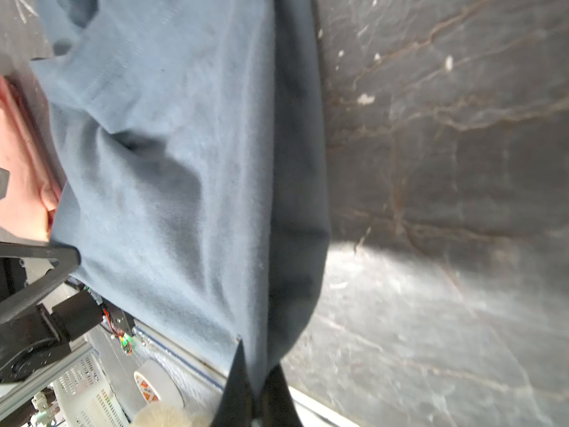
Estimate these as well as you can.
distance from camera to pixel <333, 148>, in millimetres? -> It's roughly 114 mm from the lens.
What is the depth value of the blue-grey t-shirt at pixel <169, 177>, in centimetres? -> 12 cm, roughly.
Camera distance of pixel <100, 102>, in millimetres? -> It's roughly 138 mm from the lens.
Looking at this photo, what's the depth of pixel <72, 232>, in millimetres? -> I'd estimate 196 mm.
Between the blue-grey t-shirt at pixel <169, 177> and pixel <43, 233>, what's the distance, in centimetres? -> It comes to 36 cm.
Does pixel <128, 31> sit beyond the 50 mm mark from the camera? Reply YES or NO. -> YES
